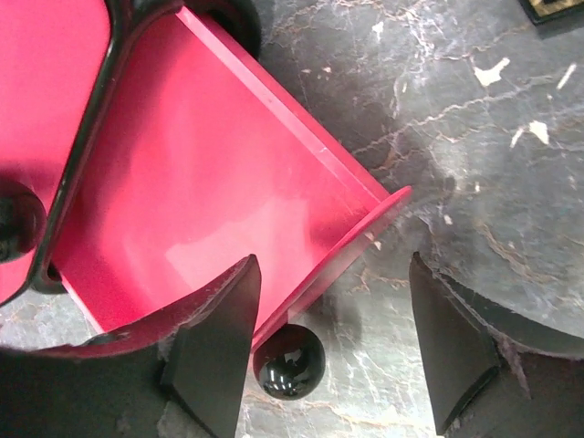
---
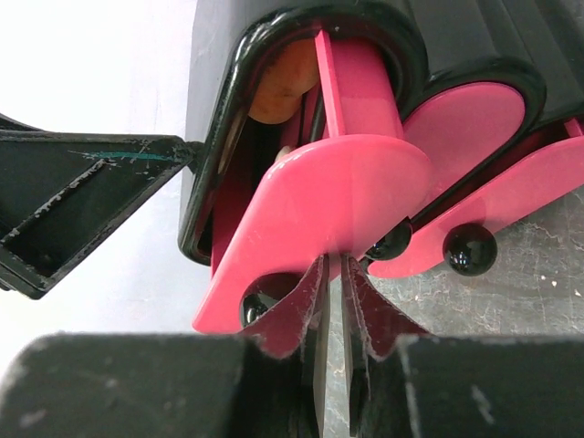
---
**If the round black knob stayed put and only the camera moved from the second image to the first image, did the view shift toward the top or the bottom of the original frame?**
the top

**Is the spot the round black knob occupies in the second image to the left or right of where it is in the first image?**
right

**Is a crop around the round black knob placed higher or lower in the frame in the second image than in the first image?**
higher

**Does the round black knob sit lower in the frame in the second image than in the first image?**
no

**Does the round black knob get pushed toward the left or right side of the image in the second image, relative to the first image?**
right

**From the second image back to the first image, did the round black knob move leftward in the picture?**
yes

